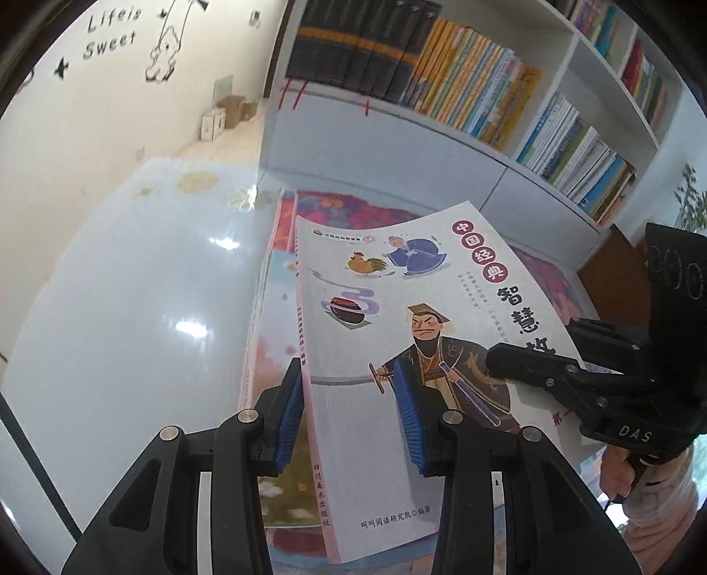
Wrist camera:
- far object the book at column 389, row 336 vs the glossy white desk at column 133, row 288: The glossy white desk.
- estimated depth of the white bookshelf at column 442, row 128: 42.8 centimetres.
- range to the spot at pixel column 389, row 118: 41.5 centimetres.
- spatial distance the book at column 389, row 336 to the white bookshelf at column 442, row 128: 46.7 centimetres.
- the spot at pixel column 207, row 105 distance from viewpoint: 184.3 centimetres.
- 3D distance between the spot at pixel column 389, row 118 and the spot at pixel column 306, row 181: 20.0 centimetres.
